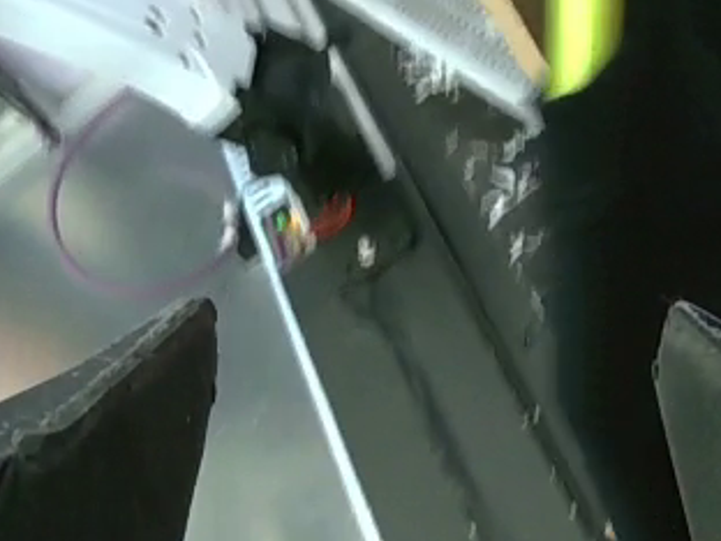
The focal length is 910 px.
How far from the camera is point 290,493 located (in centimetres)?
63.7

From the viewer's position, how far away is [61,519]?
94 millimetres

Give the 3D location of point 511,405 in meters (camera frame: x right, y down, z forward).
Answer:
(0.097, 0.085, 0.579)

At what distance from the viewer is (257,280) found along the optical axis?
2.372 ft

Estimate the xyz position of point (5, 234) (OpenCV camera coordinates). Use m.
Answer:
(-0.341, -0.036, 0.904)

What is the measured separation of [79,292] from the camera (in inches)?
32.32

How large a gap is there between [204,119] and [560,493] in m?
0.326

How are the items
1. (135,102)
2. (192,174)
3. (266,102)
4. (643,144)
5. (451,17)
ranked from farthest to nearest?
(135,102)
(192,174)
(451,17)
(266,102)
(643,144)

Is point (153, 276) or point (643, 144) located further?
point (153, 276)

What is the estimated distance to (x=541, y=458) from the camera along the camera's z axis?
1.826 feet

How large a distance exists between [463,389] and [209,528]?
20.9cm

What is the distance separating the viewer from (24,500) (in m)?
0.086

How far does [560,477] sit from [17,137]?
2.208ft

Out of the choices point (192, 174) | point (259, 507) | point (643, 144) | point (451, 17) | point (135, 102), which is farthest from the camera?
point (135, 102)

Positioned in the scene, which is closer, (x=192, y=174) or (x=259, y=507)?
(x=259, y=507)

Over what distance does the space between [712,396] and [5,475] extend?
0.081m

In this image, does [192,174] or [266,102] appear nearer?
[266,102]

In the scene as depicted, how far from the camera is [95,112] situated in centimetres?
91.1

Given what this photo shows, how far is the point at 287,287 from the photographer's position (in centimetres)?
70.3

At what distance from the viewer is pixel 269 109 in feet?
1.941

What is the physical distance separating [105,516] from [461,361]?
0.512 m

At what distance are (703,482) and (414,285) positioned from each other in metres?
0.529

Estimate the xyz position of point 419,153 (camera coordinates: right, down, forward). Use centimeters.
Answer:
(4.6, -9.1, 69.5)
